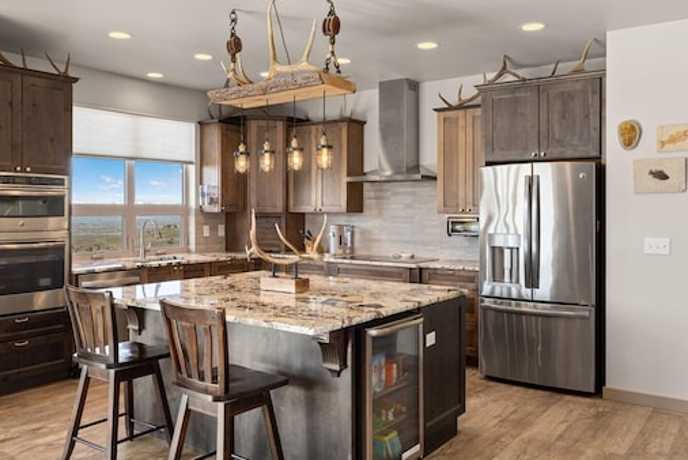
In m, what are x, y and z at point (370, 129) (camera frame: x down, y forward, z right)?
(-1.09, 6.86, 0.29)

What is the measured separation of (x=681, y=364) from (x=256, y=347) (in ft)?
9.82

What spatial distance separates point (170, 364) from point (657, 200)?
342 centimetres

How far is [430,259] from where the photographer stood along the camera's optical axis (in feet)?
20.8

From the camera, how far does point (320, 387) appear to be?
9.76ft

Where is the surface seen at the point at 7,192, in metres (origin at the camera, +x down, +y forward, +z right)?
(-0.27, 4.58, -2.46)

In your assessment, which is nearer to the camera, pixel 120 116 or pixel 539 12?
pixel 539 12

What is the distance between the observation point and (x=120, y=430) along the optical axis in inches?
152

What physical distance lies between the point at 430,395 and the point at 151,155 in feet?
14.0

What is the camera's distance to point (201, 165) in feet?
22.9

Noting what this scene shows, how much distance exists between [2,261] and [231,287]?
196 cm

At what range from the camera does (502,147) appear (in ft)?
16.9

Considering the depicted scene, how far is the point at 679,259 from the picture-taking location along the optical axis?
430cm

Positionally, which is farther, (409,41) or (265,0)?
(409,41)

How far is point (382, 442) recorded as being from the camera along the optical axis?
3089 millimetres

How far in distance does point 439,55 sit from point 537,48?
0.78 meters

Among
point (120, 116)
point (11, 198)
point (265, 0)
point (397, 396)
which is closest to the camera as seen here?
point (397, 396)

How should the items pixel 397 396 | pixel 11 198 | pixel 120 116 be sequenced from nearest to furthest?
pixel 397 396 < pixel 11 198 < pixel 120 116

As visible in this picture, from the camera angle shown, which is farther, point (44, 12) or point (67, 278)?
point (67, 278)

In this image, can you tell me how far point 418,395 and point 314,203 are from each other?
3.76m

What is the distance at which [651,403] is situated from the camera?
440 centimetres

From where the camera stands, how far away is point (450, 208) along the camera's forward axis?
5.89 metres

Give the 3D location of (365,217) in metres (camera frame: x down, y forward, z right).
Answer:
(-0.14, 6.90, 0.23)
